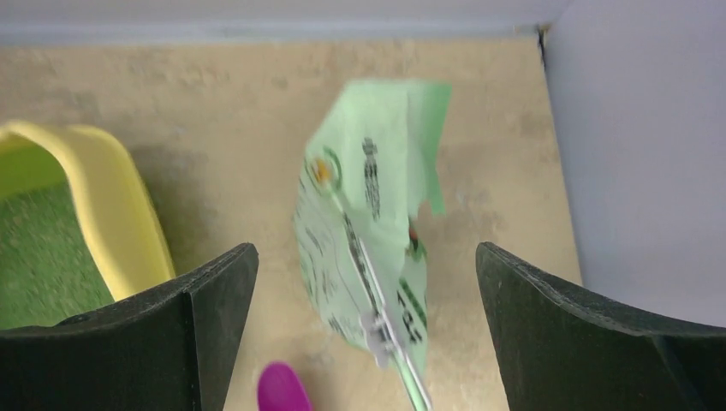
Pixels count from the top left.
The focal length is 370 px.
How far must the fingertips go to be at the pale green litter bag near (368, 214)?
Straight-line range from the fingertips to the pale green litter bag near (368, 214): 16.5 cm.
